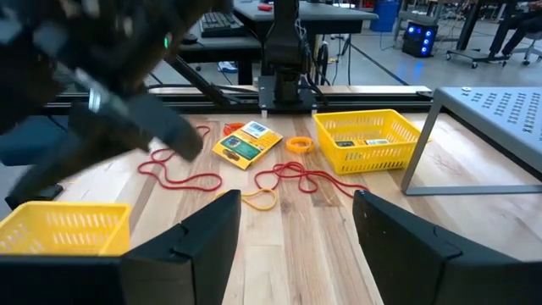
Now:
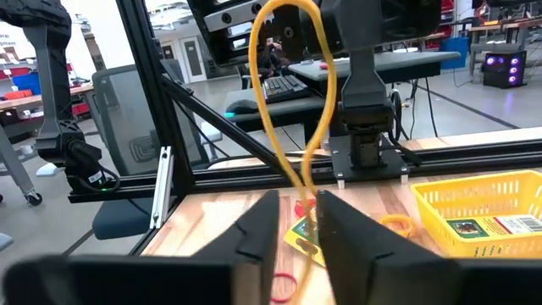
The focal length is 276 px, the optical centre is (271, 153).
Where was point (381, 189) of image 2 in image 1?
[295, 120]
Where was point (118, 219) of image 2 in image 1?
[32, 145]
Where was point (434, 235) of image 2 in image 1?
[324, 149]
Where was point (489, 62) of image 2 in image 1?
[410, 30]
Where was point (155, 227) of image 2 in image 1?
hidden
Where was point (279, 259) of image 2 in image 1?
[207, 164]
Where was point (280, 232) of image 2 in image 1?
[210, 146]
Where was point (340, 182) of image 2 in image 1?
[264, 112]
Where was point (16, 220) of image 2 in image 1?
out of view
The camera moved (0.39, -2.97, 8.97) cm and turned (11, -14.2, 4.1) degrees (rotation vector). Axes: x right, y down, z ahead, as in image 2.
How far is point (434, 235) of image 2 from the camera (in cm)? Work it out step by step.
In image 1: (324, 149)
Lens distortion: small
With the camera's turn undone = (324, 149) rotated by (-11, 14.2, -4.1) degrees = (403, 198)
Disparity in y = 198 - 235 = -37 px
Pixels from centre = 198 - 153 = 45 px
Depth = (focal length * move down - pixels from centre * move ahead) / disparity = (276 * (-2.97) - 45 * 8.97) / (-37) = (-819.72 - 403.65) / (-37) = -1223.37 / (-37) = 33.1 cm
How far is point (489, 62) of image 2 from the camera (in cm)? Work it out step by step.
In image 1: (410, 30)
Lens distortion: small
With the camera's turn undone = (410, 30) rotated by (-11, 14.2, -4.1) degrees = (486, 62)
Disparity in x = 486 - 489 = -3 px, too small to triangulate
Depth by eye ~ 383.2 cm
